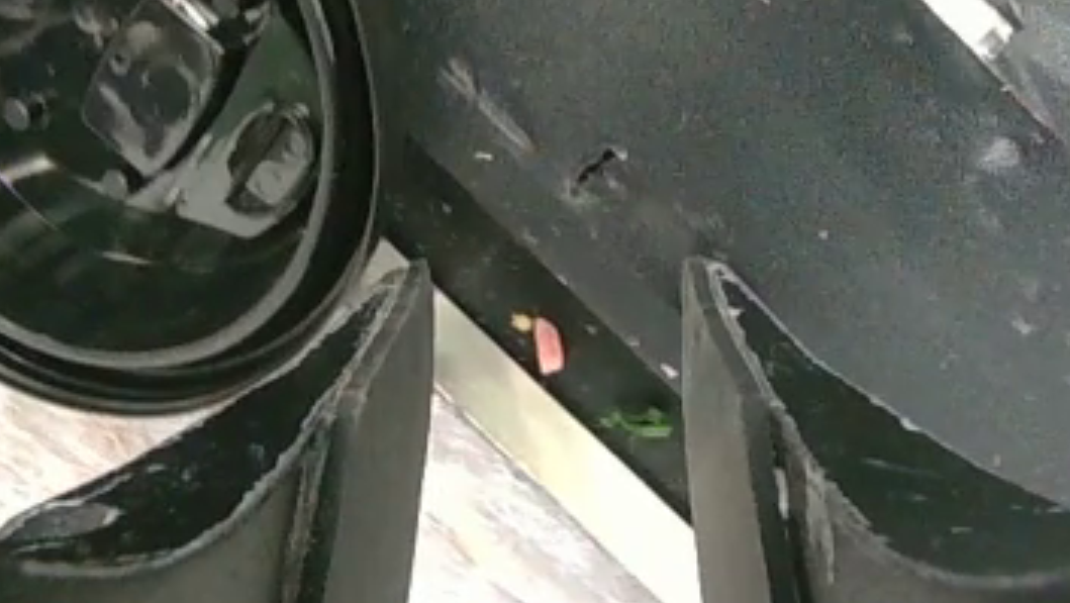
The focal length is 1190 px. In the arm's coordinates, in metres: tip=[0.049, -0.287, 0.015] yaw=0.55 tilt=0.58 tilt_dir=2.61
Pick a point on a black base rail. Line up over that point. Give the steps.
Black base rail: at (1038, 19)
Spot straight below the gripper: (570, 270)
Gap right in the picture ≈ 0.053 m
Gap up in the picture ≈ 0.038 m
Picture right, in the arm's axes = (cos(yaw), sin(yaw)) = (cos(0.55), sin(0.55)) = (0.853, 0.523)
Picture up, in the arm's axes = (-sin(yaw), cos(yaw)) = (-0.523, 0.853)
Move = gap right × picture right + gap up × picture up = 0.053 × (0.853, 0.523) + 0.038 × (-0.523, 0.853) = (0.025, 0.060) m
New position = tip + move = (0.049, -0.287) + (0.025, 0.060) = (0.074, -0.227) m
Length of the move = √(0.025² + 0.060²) = 0.065 m
Lined up already (within 0.02 m)? 0.065 ≥ 0.02, so no
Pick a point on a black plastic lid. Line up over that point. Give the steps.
Black plastic lid: at (53, 34)
Spot straight below the gripper: (570, 270)
Gap right in the picture ≈ -0.069 m
Gap up in the picture ≈ 0.028 m
Picture right, in the arm's axes = (cos(yaw), sin(yaw)) = (cos(0.55), sin(0.55)) = (0.853, 0.523)
Picture up, in the arm's axes = (-sin(yaw), cos(yaw)) = (-0.523, 0.853)
Move = gap right × picture right + gap up × picture up = -0.069 × (0.853, 0.523) + 0.028 × (-0.523, 0.853) = (-0.074, -0.012) m
New position = tip + move = (0.049, -0.287) + (-0.074, -0.012) = (-0.025, -0.299) m
Length of the move = √((-0.074)² + (-0.012)²) = 0.075 m
Lined up already (within 0.02 m)? 0.075 ≥ 0.02, so no
